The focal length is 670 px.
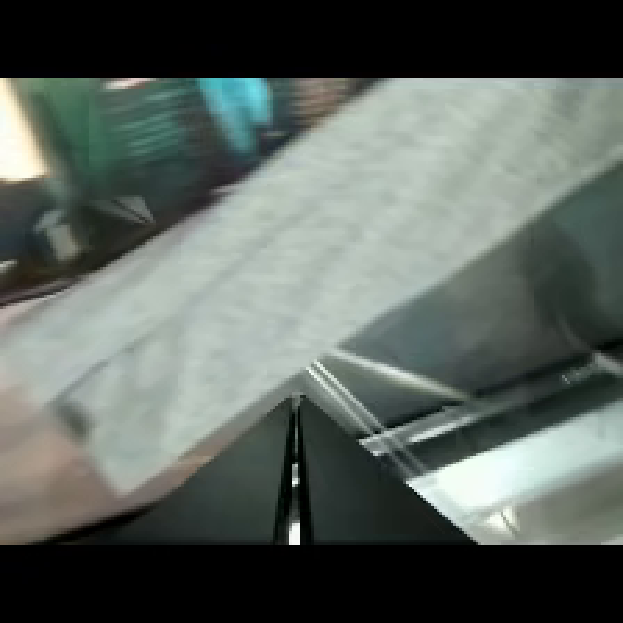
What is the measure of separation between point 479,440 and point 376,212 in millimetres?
151

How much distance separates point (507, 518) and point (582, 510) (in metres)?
0.056

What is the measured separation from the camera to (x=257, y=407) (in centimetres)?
34.4

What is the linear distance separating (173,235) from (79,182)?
0.153 ft

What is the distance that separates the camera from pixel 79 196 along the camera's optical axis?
0.951 ft

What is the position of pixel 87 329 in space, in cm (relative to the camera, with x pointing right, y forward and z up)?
(-9.3, 30.7, -0.3)

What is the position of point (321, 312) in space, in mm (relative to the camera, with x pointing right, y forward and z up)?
(16, 340, 5)

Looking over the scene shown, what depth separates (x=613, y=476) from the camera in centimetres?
42.2

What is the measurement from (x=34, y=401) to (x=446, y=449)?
22.3 cm

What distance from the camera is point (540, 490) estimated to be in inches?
16.02

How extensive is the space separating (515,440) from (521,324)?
70 millimetres

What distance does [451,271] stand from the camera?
0.356 metres

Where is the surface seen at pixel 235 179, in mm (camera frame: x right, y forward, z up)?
(-25, 307, 66)

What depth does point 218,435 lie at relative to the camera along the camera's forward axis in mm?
342

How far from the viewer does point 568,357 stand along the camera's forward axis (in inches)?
15.68

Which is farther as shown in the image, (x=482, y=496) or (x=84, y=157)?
(x=482, y=496)

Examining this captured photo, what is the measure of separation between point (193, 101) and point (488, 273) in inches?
7.12

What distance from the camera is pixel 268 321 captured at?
33.3 cm

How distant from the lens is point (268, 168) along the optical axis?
31.0cm
